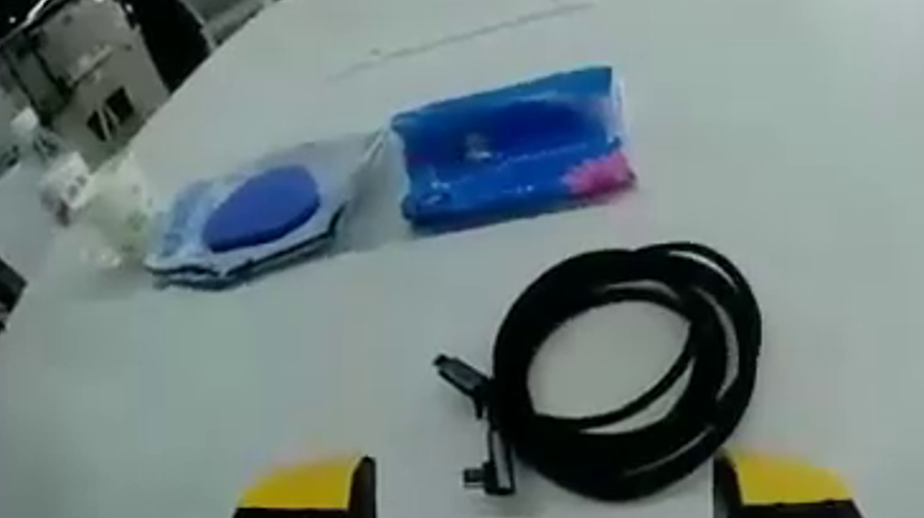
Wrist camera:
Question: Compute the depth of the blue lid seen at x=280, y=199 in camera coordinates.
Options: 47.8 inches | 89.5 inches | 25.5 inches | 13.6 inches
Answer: 13.6 inches

